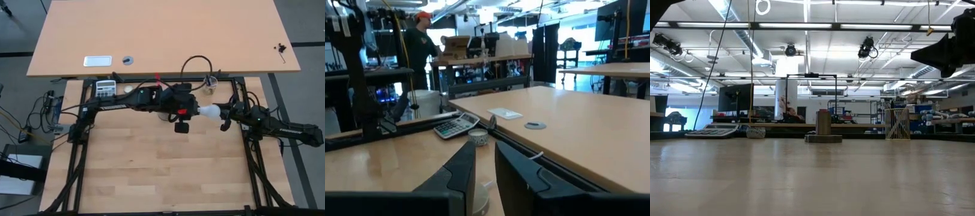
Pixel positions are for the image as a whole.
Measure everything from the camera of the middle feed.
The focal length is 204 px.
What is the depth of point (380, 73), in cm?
103.5
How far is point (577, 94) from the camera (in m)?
1.16
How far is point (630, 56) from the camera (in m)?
2.16
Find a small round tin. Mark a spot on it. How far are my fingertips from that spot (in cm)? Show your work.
Where the fingertips would meet: at (484, 147), depth ≈ 10.9 cm
Small round tin: at (478, 136), depth ≈ 58.6 cm
Forward = object depth − fingertip depth = 58.6 − 10.9 = 47.7 cm
Right of the fingertips ≈ 2.8 cm
Down from the fingertips ≈ 5.0 cm
Distance = √(forward² + right² + down²) = √(47.7² + 2.8² + 5.0²) = 48.0 cm
